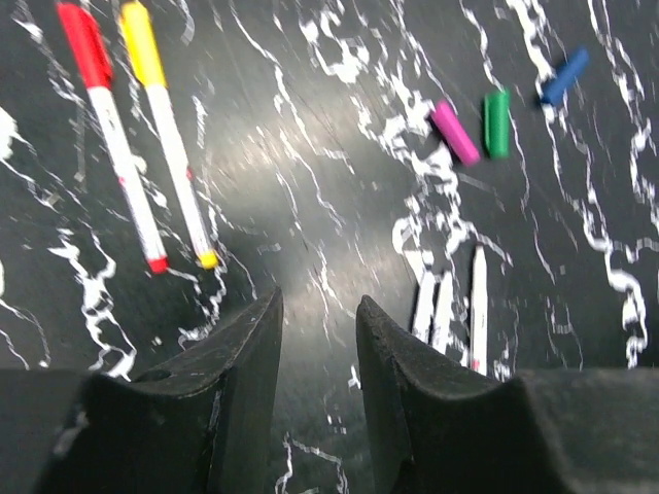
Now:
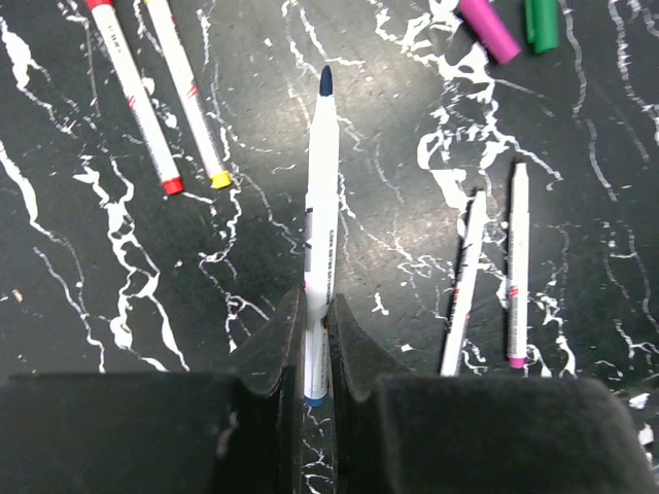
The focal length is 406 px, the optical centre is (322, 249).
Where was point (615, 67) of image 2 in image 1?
[552, 173]
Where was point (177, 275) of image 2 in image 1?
[155, 353]
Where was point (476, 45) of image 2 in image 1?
[443, 147]
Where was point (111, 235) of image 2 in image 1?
[86, 311]
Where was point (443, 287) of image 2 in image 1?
hidden
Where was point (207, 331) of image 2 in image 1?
hidden
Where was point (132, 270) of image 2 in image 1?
[105, 348]
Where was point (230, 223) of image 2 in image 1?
[214, 301]
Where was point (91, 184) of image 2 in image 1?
[68, 259]
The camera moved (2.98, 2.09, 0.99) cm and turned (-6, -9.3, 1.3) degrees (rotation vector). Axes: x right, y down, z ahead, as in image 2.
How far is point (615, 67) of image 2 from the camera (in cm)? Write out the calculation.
Same point in image 1: (552, 173)
Lens distortion: small
Without the rotation = (552, 173) rotated by (6, 9.3, -1.3) degrees = (655, 109)
Disparity in y = 109 - 67 = 42 px
Pixels from centre = 109 - 249 = -140 px
Depth = (focal length * move down - pixels from centre * move ahead) / disparity = (406 * 2.09 - (-140) * 0.99) / 42 = (848.54 - (-138.6)) / 42 = 987.14 / 42 = 23.5 cm
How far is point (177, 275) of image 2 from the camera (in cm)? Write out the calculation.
Same point in image 1: (155, 353)
Lens distortion: small
Without the rotation = (155, 353) rotated by (6, 9.3, -1.3) degrees = (232, 307)
Disparity in x = 232 - 177 = 55 px
Pixels from centre = 232 - 322 = -90 px
Depth = (focal length * move right - pixels from centre * move ahead) / disparity = (406 * 2.98 - (-90) * 0.99) / 55 = (1209.88 - (-89.1)) / 55 = 1298.98 / 55 = 23.6 cm
